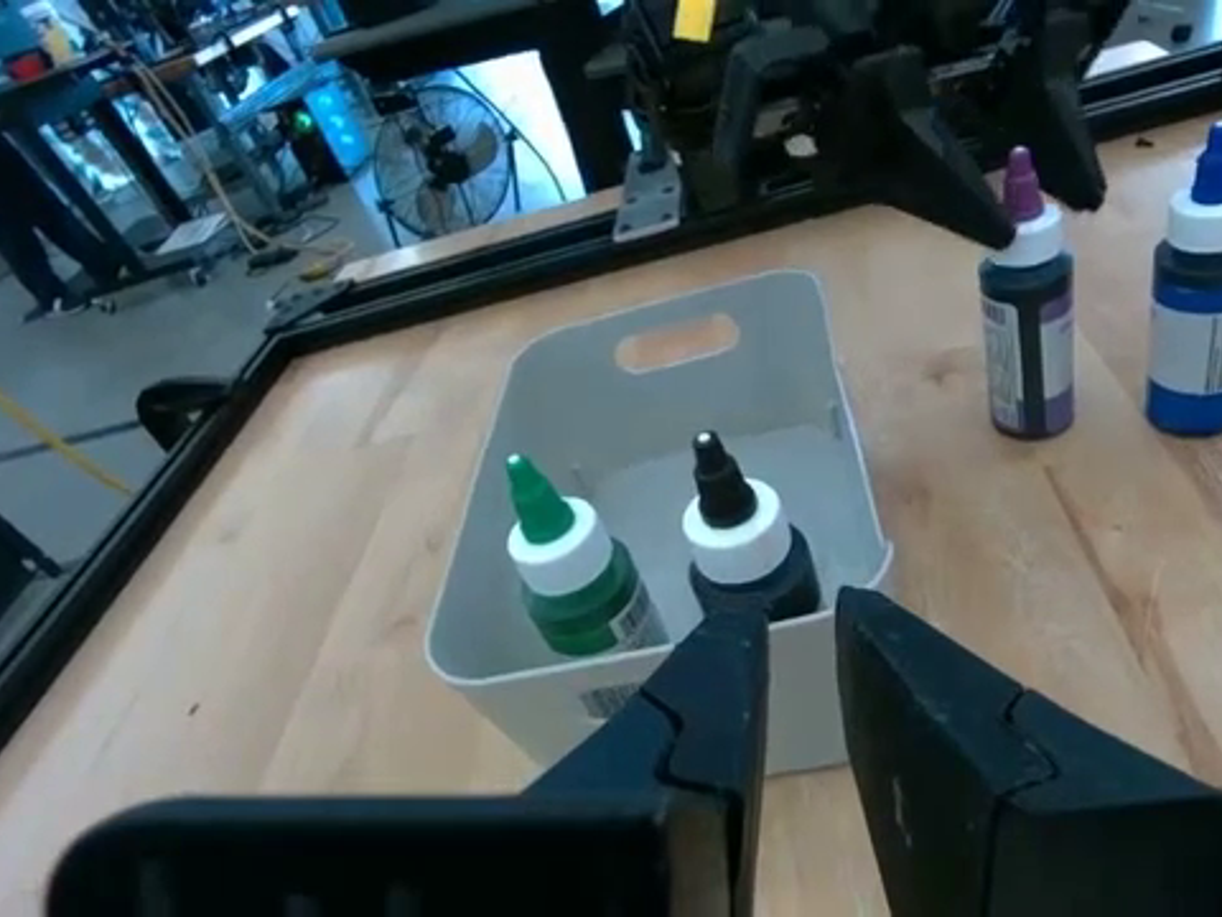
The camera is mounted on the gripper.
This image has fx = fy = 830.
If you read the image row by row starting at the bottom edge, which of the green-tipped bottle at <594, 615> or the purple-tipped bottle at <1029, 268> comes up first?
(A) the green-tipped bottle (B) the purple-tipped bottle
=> A
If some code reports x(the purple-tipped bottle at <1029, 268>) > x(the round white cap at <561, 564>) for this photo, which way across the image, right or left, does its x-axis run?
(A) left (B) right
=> B
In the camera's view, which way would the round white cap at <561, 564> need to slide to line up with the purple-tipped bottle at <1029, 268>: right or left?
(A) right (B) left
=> A
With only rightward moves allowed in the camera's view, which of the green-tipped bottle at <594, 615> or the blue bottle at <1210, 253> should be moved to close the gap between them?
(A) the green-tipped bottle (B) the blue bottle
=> A
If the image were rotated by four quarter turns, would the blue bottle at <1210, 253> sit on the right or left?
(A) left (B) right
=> B
